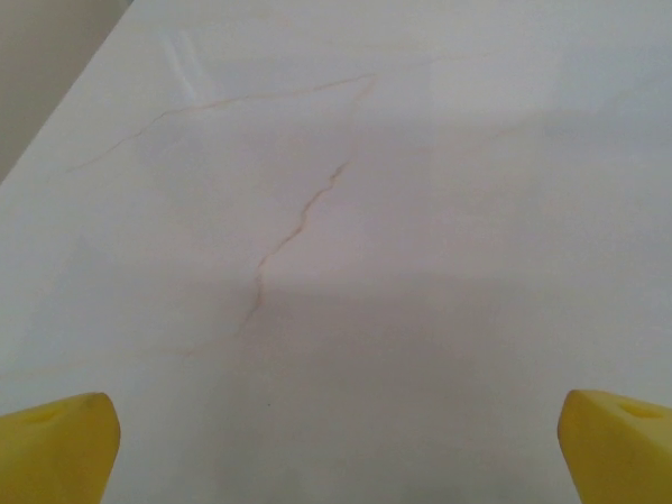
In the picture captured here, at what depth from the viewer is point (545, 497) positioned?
0.437 feet

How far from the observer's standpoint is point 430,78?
0.242 meters

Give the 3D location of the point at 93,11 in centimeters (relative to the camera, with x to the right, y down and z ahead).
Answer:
(-20.9, -20.7, 37.2)

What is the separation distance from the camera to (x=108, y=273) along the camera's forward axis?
20.7cm

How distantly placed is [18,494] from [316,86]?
0.764 ft

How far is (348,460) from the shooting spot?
148 millimetres

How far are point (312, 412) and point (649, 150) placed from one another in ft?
0.591

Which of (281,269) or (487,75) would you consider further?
(487,75)

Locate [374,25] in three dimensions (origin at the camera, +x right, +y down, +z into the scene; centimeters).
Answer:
(2.4, -14.4, 27.8)

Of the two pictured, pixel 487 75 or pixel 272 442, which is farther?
pixel 487 75

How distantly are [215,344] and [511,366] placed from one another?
0.113 meters

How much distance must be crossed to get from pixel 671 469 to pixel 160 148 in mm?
253

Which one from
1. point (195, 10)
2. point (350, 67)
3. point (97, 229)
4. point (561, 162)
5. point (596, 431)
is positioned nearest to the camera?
point (596, 431)

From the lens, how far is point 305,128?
0.237 meters

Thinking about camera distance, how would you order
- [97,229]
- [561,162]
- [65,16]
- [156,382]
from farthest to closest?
[65,16], [97,229], [561,162], [156,382]

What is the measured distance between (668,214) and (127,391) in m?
0.226

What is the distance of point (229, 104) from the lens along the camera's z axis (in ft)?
0.851

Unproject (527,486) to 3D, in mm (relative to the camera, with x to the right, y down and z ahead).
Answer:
(59, 72, 135)

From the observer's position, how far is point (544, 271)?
6.75 inches

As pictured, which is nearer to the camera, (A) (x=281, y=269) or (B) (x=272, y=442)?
(B) (x=272, y=442)

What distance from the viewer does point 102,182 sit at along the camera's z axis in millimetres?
242

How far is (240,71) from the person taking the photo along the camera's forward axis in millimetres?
275

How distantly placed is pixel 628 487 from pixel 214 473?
0.126 metres
